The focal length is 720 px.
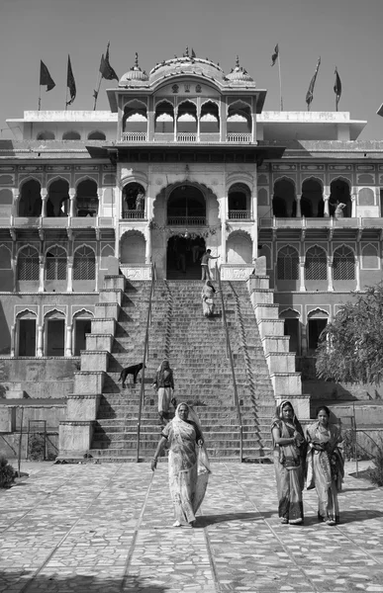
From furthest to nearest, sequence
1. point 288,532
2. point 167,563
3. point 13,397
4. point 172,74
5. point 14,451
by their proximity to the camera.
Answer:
point 172,74
point 13,397
point 14,451
point 288,532
point 167,563

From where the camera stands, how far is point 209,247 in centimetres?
3519

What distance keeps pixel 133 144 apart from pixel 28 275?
27.7 ft

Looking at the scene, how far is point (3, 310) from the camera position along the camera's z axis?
35.3 metres

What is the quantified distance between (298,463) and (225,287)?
19.9m

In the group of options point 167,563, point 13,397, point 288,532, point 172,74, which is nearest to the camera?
point 167,563

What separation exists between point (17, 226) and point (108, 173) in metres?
5.30

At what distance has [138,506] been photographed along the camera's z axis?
10.9m

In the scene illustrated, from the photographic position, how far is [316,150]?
1453 inches

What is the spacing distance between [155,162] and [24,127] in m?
10.9

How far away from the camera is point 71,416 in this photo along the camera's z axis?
18.8 m

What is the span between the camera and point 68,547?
825 centimetres

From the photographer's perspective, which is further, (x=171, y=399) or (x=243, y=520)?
(x=171, y=399)

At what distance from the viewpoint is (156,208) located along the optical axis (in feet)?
118

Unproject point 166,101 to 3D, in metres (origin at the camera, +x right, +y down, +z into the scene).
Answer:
(-1.21, -9.57, 35.34)

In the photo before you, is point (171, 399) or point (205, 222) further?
point (205, 222)

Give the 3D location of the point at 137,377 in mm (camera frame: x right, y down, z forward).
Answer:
(-1614, 2391, 21406)

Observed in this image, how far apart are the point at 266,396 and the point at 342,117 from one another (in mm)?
26318

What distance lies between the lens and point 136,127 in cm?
3962

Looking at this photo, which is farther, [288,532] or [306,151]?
[306,151]

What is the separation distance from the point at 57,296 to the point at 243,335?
14.0 meters

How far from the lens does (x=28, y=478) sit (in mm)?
14312

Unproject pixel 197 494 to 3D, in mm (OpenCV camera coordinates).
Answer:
(79, 2641, 9609)
